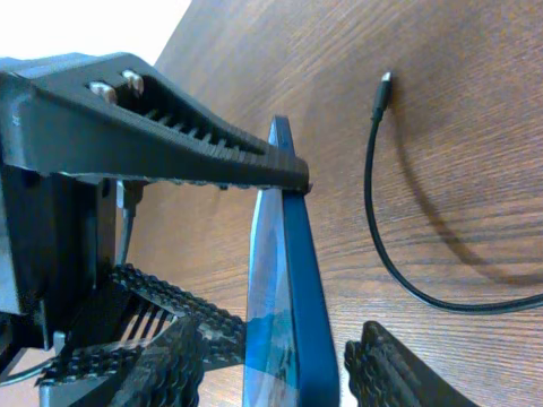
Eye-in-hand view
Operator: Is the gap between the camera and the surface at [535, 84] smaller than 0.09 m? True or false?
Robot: false
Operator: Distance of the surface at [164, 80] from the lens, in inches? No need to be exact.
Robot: 5 in
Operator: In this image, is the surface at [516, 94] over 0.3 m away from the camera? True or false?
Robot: false
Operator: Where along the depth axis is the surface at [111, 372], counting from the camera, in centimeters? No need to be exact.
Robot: 13 cm
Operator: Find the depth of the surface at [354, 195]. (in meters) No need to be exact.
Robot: 0.25 m
